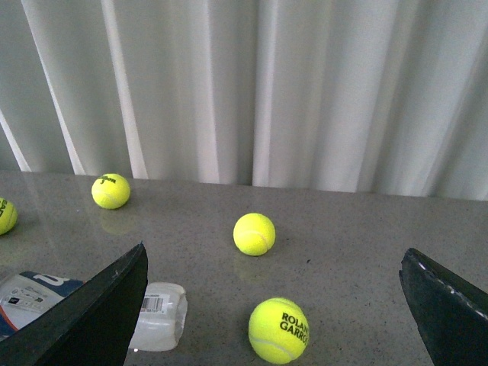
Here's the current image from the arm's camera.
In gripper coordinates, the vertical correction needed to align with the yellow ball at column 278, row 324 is 21.7 centimetres down.
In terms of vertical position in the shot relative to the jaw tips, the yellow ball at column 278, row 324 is further down.
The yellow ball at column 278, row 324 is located 25.3 centimetres from the end effector's fingertips.
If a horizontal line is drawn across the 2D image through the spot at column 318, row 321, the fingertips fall above it.
